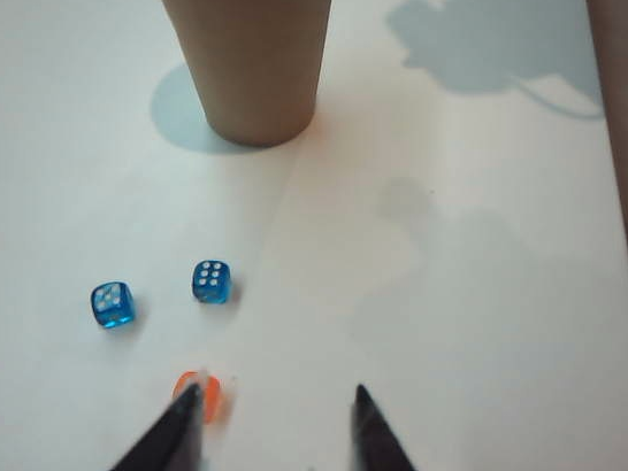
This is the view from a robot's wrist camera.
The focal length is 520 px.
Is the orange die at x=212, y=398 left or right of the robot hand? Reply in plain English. That's left.
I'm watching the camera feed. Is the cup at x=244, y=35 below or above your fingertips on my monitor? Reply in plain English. The cup at x=244, y=35 appears above the fingertips in the photo.
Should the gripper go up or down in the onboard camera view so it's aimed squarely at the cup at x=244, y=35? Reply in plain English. Go up.
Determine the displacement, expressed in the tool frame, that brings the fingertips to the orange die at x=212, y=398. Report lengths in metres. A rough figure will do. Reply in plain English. The gripper should go 0.03 m to the left, 0.05 m down and 0.05 m forward.
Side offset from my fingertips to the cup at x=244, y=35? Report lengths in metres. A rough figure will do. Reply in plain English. About 0.02 m to the left.
